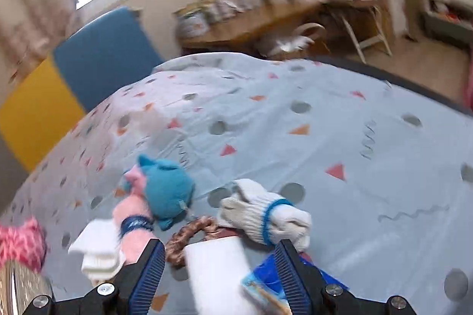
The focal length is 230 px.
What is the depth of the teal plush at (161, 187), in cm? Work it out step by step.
Physical size ≈ 6.1 cm
Opposite edges: (144, 196), (187, 175)
Size in the image = √((187 - 144)² + (196 - 175)²) = 48 px
Depth = focal length × physical size / size in the image = 230 × 6.1 / 48 = 29.2 cm
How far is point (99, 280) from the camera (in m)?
0.23
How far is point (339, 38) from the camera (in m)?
1.32
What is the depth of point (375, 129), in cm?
26.0
